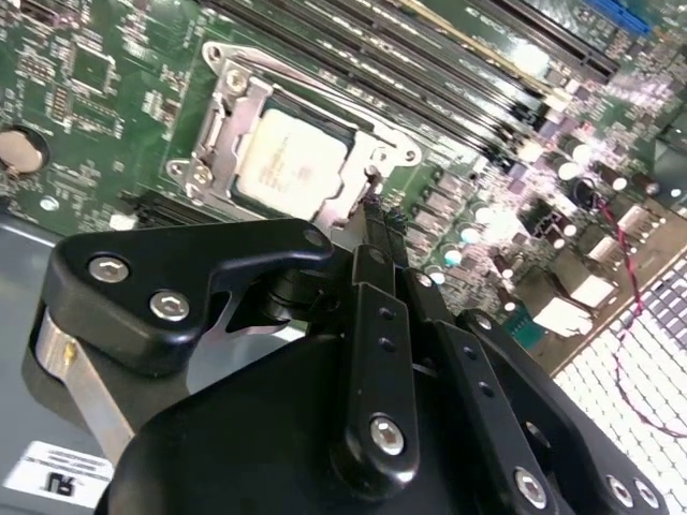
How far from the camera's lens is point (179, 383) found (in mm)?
72

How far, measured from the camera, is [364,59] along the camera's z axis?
6.80 inches

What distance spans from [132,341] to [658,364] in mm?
194

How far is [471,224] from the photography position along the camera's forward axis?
0.212 metres

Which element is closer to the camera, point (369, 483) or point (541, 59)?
point (369, 483)

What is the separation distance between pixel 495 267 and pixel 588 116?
0.083 m

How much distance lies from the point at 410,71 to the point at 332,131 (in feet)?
0.133

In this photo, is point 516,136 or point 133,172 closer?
point 516,136

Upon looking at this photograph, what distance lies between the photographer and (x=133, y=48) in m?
0.174

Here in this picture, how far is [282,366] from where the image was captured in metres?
0.075

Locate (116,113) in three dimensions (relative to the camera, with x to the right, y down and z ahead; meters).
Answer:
(-0.100, -0.063, 0.187)

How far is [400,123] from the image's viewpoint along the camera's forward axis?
0.613 ft

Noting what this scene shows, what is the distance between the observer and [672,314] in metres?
0.173

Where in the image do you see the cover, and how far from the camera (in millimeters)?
(392, 158), 191 millimeters

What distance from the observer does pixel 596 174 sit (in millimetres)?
198

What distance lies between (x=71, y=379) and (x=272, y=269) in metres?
0.045

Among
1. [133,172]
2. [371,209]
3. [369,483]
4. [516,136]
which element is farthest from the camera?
[133,172]

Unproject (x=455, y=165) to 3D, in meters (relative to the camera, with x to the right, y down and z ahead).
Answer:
(0.053, -0.042, 0.198)
